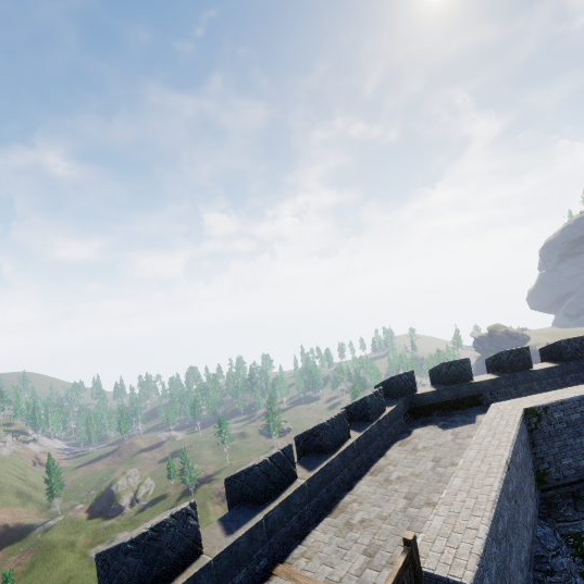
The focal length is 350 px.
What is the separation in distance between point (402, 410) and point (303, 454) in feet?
17.9

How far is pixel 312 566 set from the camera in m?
6.70

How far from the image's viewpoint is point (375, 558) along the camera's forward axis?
261 inches

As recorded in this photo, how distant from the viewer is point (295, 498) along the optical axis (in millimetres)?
7835

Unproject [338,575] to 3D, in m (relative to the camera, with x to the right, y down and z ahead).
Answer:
(0.90, 5.51, 6.35)

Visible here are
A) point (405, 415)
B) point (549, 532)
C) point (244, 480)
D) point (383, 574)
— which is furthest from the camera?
point (405, 415)

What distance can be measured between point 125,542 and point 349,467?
21.5 ft

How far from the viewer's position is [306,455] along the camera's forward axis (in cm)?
988

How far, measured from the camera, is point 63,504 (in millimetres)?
76504

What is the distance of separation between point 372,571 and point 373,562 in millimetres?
219

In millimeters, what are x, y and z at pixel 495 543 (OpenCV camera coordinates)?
(3525, 4396, 5734)

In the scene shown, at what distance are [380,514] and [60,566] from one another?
71608 mm

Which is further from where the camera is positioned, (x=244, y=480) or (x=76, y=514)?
(x=76, y=514)

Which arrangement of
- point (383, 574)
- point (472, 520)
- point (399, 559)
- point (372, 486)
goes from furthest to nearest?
point (372, 486)
point (383, 574)
point (472, 520)
point (399, 559)

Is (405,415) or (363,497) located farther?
(405,415)

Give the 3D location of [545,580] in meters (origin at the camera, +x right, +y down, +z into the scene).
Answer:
(7.59, 8.70, 9.83)

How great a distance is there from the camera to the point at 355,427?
11.5m

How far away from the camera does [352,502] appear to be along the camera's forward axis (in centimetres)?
882

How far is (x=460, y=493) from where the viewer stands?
670 cm

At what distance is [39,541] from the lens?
6034cm

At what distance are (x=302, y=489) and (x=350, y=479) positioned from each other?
239 cm

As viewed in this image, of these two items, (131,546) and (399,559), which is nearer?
(399,559)

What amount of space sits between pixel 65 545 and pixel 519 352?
77.7m
